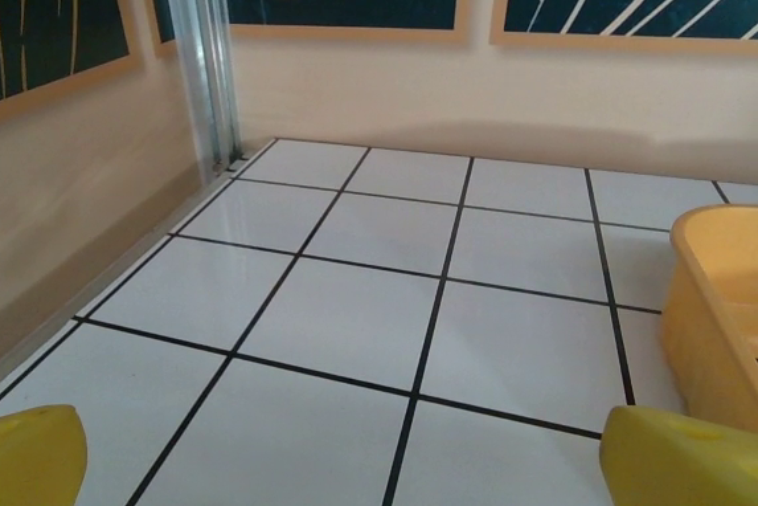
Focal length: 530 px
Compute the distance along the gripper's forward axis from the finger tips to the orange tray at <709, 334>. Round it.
0.10 metres from the fingertips.
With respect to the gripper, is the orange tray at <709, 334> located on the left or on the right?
Right, judging by the image.
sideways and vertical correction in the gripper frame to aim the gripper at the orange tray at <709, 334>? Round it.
Move 0.15 metres to the right and 0.06 metres down.
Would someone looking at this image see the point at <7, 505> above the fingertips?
No.
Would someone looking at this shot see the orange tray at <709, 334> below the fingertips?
No.
